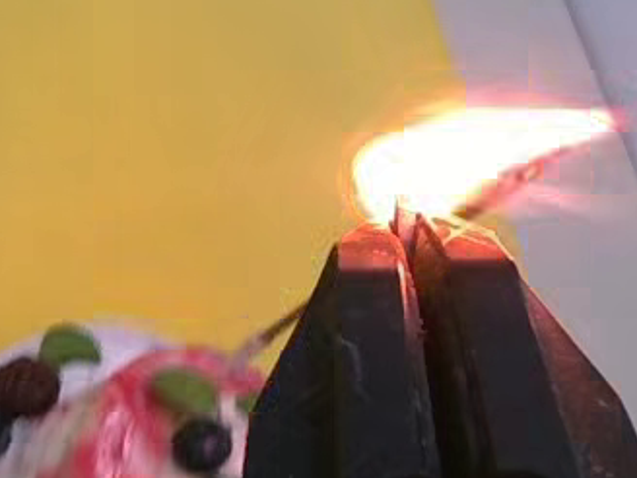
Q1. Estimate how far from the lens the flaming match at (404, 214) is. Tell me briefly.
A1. Depth: 0.099 meters.

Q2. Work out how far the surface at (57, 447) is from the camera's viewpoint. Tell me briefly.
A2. The surface at (57, 447) sits about 0.191 meters away.

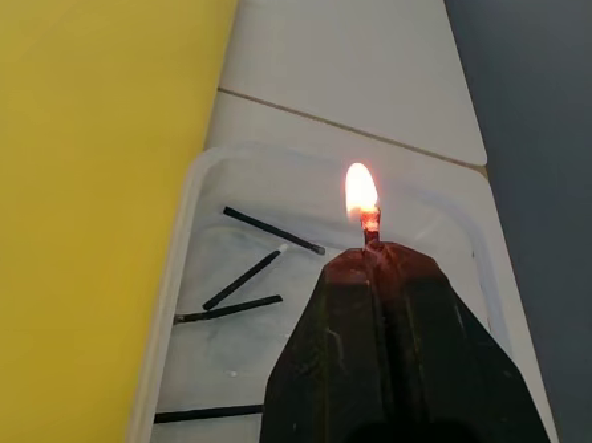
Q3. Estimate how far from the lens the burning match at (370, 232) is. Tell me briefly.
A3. Depth: 0.106 meters.

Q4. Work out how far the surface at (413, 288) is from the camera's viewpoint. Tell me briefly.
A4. The surface at (413, 288) sits about 0.078 meters away.

